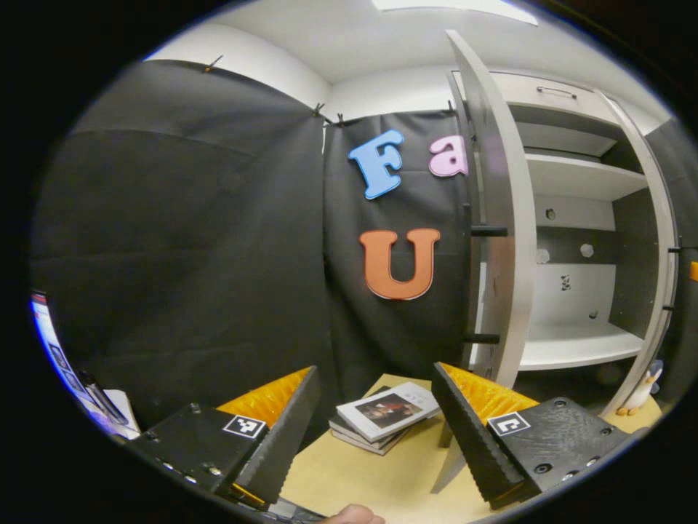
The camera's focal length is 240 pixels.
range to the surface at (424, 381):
69.2 cm.
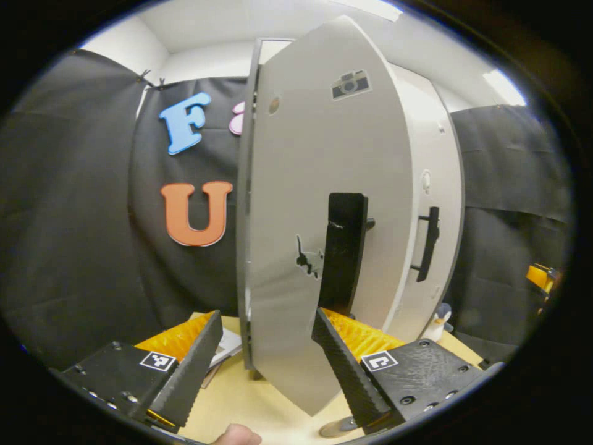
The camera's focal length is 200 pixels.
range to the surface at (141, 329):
54.7 cm.
